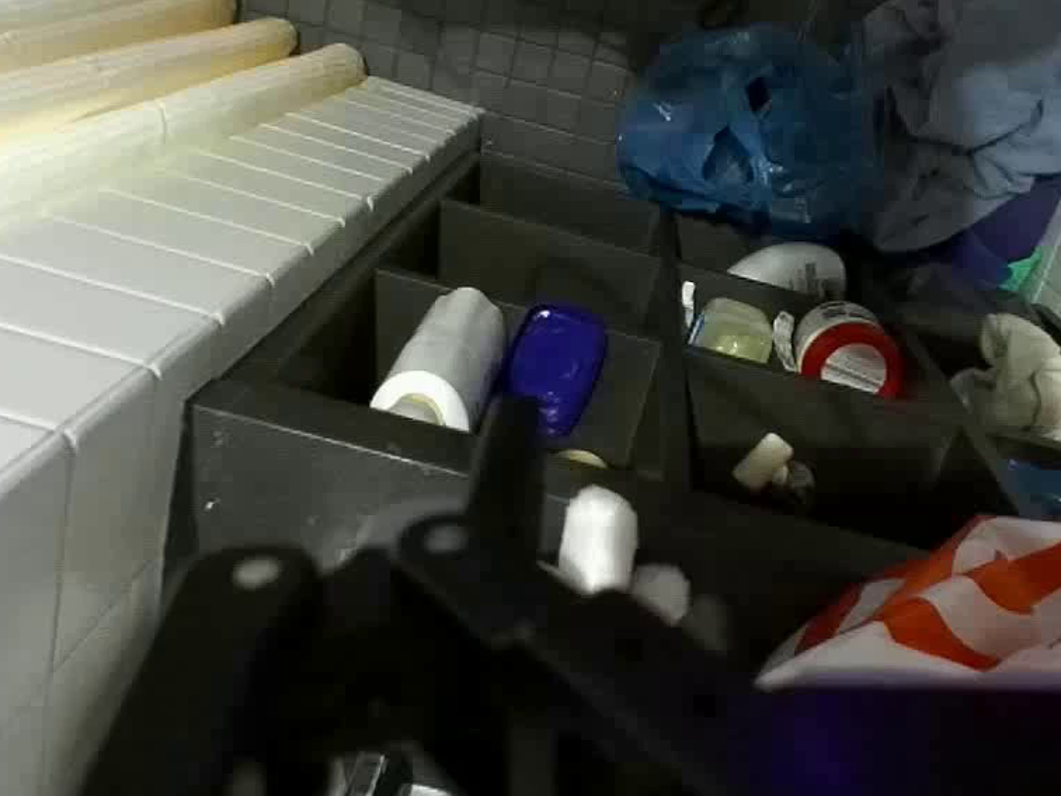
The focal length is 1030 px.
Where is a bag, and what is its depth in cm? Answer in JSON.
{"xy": [745, 118], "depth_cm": 122.0}
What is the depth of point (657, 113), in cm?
136.9
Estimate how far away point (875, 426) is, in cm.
86.6
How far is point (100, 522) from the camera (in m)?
0.47
